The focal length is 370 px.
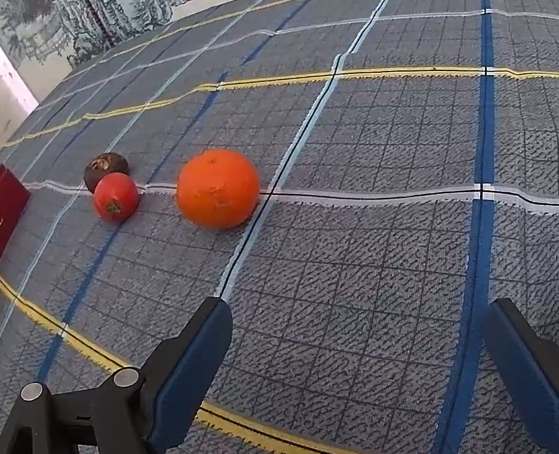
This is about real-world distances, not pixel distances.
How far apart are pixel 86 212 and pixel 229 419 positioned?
204 millimetres

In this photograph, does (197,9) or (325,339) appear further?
(197,9)

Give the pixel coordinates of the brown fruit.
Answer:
(106, 169)

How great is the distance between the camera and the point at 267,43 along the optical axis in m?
0.328

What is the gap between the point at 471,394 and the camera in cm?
9.7

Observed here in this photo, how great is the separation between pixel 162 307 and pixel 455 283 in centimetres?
13.3

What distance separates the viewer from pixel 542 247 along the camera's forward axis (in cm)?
11.3

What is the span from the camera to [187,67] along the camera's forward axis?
0.369 meters

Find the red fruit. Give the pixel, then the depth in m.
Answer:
[116, 198], 0.216 m

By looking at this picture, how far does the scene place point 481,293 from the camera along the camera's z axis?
0.379 feet

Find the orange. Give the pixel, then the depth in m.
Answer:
[217,187], 0.166 m

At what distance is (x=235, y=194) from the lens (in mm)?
167

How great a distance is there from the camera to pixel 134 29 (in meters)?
0.756

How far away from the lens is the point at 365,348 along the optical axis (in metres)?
0.123

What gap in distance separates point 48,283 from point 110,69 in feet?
1.506

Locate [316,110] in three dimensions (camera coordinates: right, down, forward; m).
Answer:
(0.022, -0.074, 0.223)

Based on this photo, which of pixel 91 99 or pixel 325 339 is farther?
pixel 91 99

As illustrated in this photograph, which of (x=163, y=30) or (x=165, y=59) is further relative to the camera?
(x=163, y=30)

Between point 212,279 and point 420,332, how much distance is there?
0.097m

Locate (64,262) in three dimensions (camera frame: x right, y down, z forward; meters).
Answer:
(-0.158, 0.027, 0.234)
